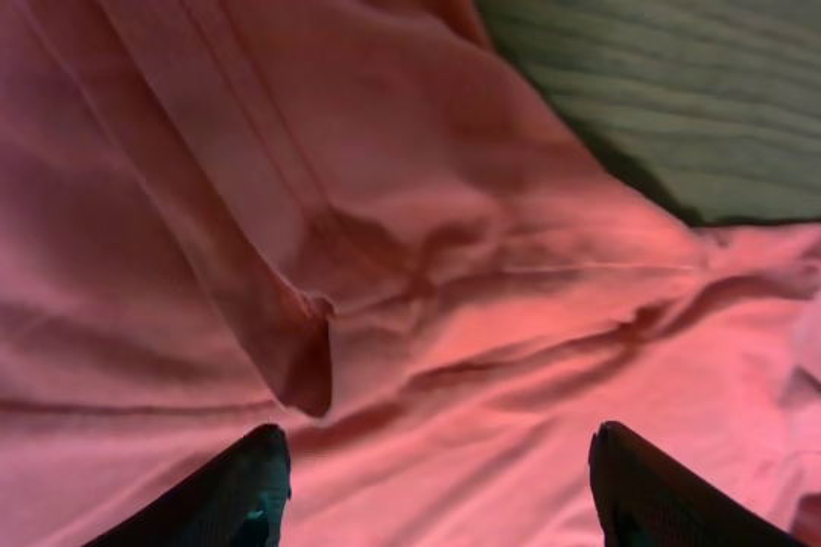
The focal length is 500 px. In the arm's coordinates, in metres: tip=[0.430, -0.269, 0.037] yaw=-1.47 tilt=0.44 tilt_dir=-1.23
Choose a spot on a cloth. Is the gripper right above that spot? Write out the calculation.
Cloth: pixel (297, 233)
Spot straight below the gripper: (386, 372)
Offset right in the picture: about -0.018 m
Offset up in the picture: about 0.035 m
Picture right, in the arm's axes = (cos(yaw), sin(yaw)) = (cos(-1.47), sin(-1.47)) = (0.101, -0.995)
Picture up, in the arm's axes = (-sin(yaw), cos(yaw)) = (0.995, 0.101)
Move = offset right * picture right + offset up * picture up = -0.018 * (0.101, -0.995) + 0.035 * (0.995, 0.101) = (0.033, 0.021) m
New position = tip + move = (0.430, -0.269) + (0.033, 0.021) = (0.463, -0.248) m
Distance to move = sqrt(0.033^2 + 0.021^2) = 0.039 m
Lined up (within 0.02 m)? 0.039 >= 0.02, so no
